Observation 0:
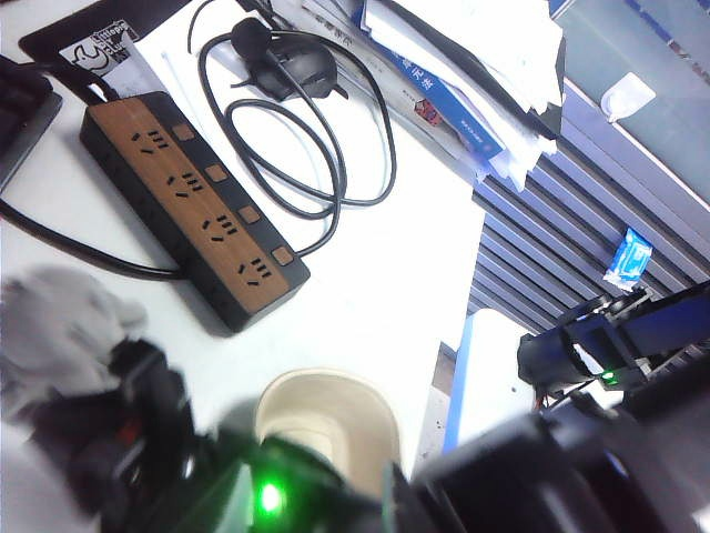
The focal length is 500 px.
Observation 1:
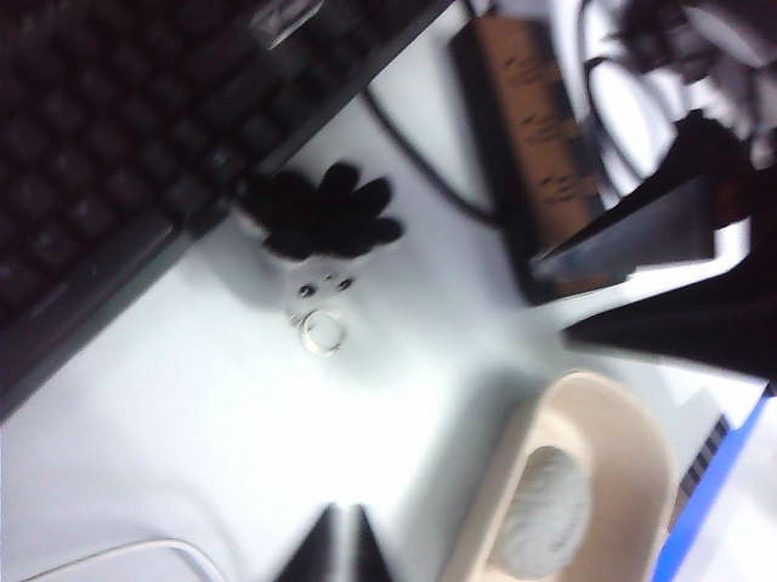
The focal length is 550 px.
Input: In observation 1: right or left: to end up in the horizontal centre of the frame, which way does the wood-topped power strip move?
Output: left
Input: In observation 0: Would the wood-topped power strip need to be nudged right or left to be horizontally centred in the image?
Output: right
